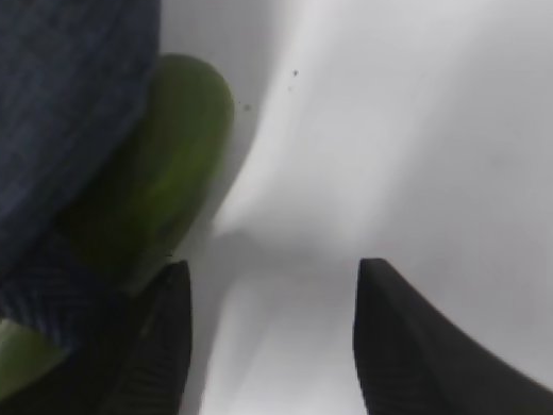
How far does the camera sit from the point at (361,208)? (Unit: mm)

142

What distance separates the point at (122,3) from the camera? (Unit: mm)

94

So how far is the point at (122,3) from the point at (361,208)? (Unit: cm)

7.9

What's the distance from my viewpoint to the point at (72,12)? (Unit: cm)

9.2

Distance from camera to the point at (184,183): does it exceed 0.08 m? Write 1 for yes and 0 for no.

1

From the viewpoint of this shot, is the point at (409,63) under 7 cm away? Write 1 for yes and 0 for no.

0

